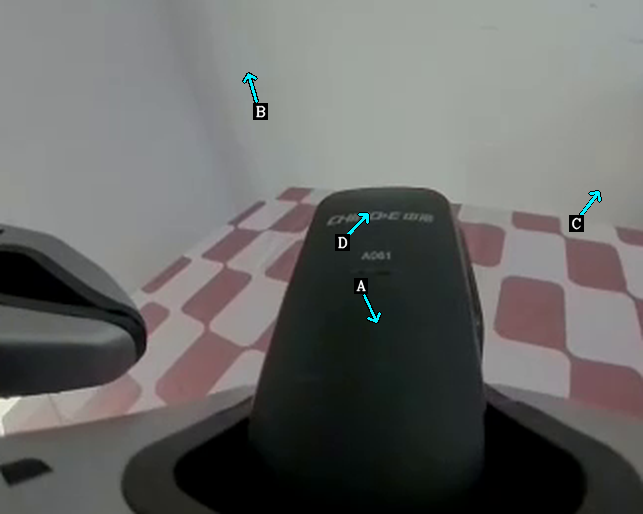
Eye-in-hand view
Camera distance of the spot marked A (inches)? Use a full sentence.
The depth of the spot marked A is 3.1 in.
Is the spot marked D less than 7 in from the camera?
Yes.
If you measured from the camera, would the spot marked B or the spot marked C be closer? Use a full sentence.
Between the spot marked B and the spot marked C, the lens is nearest to the spot marked C.
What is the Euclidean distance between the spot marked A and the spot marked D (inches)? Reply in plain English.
Straight-line distance, the spot marked A to the spot marked D: 1.6 in.
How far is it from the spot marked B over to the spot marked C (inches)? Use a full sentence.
Measured point to point, the spot marked B and the spot marked C are 52.0 in apart.
